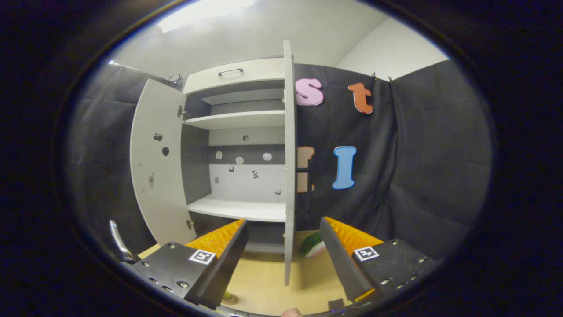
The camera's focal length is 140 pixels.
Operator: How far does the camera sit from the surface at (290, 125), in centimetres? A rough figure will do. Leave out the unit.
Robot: 23
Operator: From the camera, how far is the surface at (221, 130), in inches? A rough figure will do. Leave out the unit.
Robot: 30
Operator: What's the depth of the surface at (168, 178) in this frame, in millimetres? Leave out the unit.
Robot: 428
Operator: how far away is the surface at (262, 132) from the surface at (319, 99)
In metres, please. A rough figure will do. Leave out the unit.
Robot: 0.45
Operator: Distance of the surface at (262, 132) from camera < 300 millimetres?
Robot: No
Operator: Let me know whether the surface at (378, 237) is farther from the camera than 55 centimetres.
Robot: Yes
